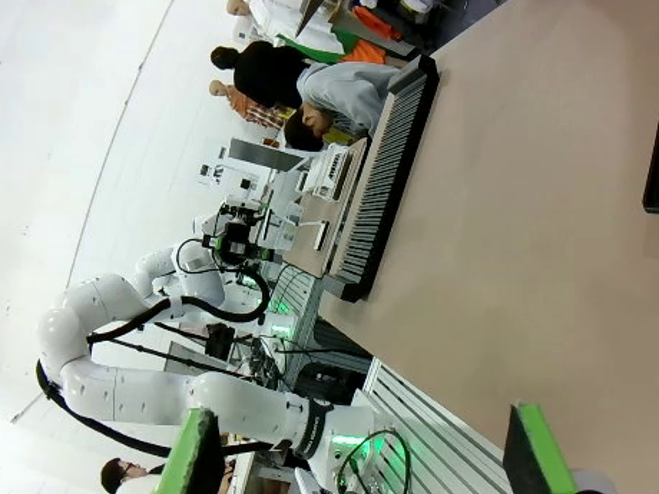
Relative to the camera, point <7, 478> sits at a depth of 9.8 ft.
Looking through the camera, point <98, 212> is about 15.2 ft away.
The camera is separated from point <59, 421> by 14.0 ft.
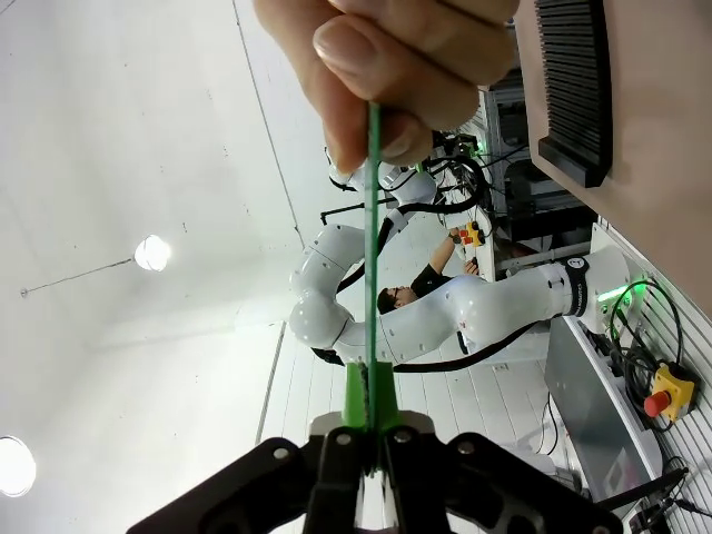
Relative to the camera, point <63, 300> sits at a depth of 13.1 ft.
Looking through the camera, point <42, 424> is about 10.3 ft away.
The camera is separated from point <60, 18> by 10.7 ft.
